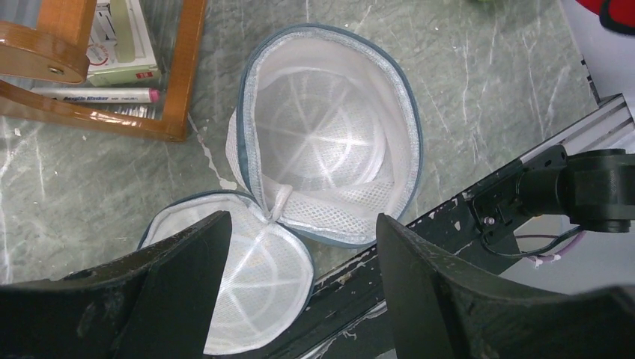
- I want to know how far the point at (213, 142) is from the camera. A rough figure will do.
- 0.33 m
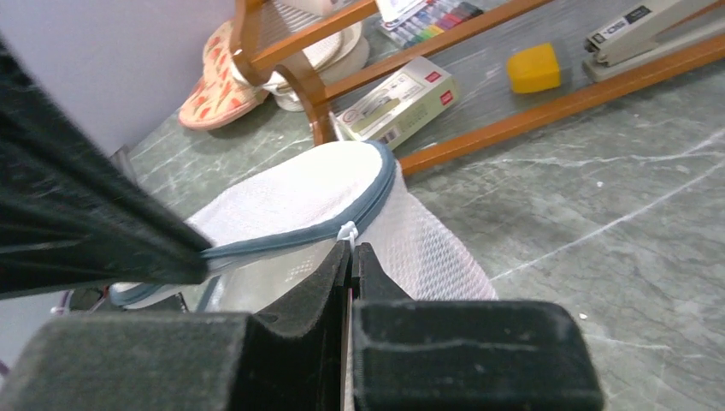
- I want to know how far the point at (609, 130) is from the camera. A rough figure will do.
- 0.31 m
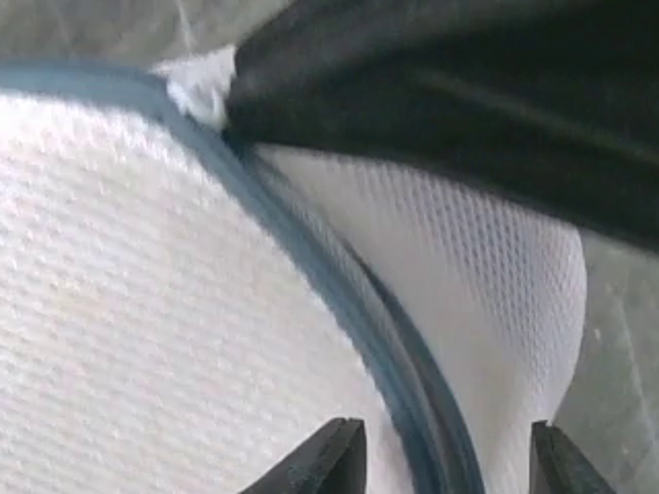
- I want to know how far the point at (316, 91) is from the camera. A rough figure will do.
- 0.13 m
